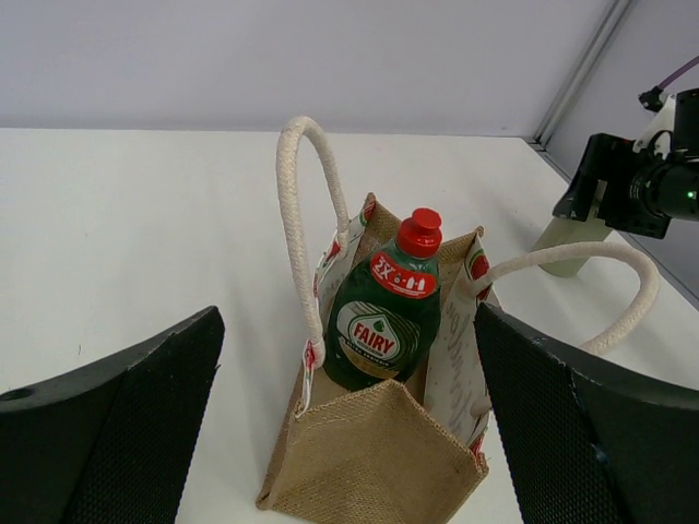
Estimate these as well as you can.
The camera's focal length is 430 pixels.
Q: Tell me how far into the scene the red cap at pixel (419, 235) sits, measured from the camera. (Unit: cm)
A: 29.2 cm.
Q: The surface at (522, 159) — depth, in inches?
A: 31.9 in.
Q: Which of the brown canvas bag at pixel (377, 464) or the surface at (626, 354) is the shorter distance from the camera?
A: The brown canvas bag at pixel (377, 464).
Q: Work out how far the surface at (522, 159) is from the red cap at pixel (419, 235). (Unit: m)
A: 0.617 m.
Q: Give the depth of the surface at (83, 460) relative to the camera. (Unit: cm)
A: 7.4 cm.
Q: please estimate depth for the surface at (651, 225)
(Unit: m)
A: 0.485 m.
